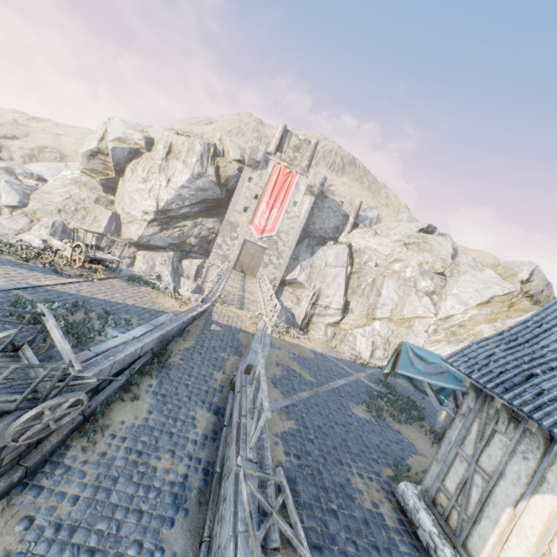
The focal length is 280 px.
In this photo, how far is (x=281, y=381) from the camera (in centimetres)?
1011

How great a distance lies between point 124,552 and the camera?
5207 millimetres

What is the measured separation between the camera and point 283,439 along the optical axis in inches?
275

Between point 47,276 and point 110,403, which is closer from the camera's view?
point 110,403

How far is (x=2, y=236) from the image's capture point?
1208cm

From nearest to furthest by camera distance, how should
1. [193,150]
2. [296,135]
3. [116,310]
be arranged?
[116,310]
[193,150]
[296,135]

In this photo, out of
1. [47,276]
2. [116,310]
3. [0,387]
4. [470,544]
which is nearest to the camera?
[0,387]

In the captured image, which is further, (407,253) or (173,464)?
(407,253)

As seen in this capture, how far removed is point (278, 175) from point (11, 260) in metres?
26.8

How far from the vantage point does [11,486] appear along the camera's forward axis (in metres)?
5.29

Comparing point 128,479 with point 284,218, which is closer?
point 128,479

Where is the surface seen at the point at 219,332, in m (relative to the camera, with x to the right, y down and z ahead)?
(-2.86, 2.65, 13.56)

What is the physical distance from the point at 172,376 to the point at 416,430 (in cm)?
940

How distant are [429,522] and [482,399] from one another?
108 inches

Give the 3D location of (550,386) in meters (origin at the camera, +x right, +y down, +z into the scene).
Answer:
(4.78, 1.91, 4.90)

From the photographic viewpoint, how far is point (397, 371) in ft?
30.9

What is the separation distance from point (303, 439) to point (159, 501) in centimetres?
357

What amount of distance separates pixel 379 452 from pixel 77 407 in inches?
310

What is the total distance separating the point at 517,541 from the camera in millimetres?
4547

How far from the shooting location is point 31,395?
4.70m

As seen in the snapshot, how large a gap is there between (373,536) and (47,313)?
7.50 m

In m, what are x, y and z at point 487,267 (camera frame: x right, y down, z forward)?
(21.10, -1.10, 28.08)

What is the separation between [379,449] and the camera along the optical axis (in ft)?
27.5
